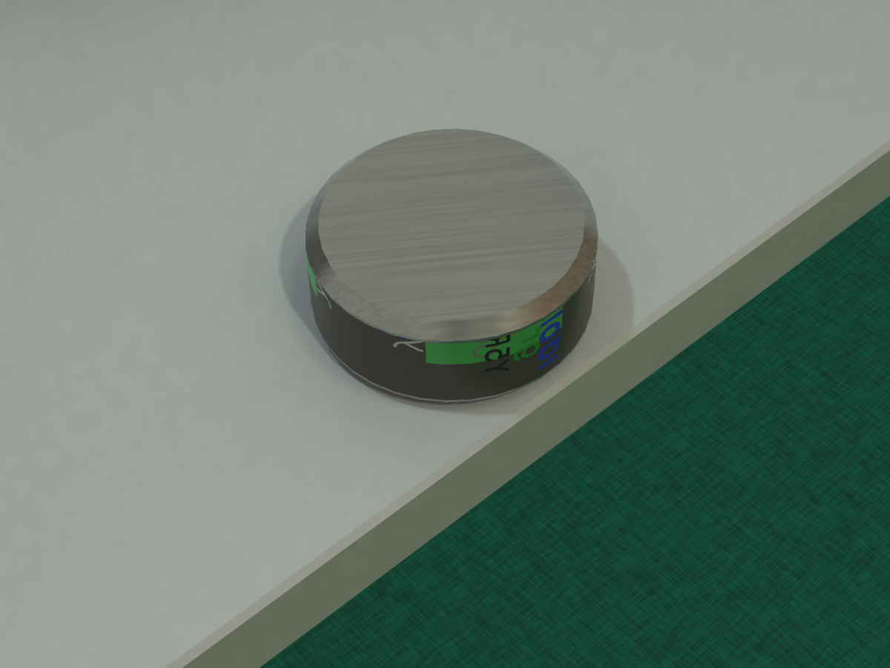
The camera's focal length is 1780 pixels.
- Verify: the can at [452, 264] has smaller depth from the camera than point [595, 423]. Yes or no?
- yes
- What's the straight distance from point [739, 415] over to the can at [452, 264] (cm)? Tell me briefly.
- About 94 centimetres apart.
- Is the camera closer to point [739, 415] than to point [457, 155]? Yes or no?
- no
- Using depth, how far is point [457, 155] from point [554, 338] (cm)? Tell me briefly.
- About 7 centimetres, straight-line.
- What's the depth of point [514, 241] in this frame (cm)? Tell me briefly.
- Depth: 51 centimetres.
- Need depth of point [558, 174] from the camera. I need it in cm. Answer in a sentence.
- Point [558, 174] sits about 53 centimetres away.
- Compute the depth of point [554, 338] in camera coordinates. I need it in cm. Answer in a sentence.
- It's roughly 51 centimetres from the lens.
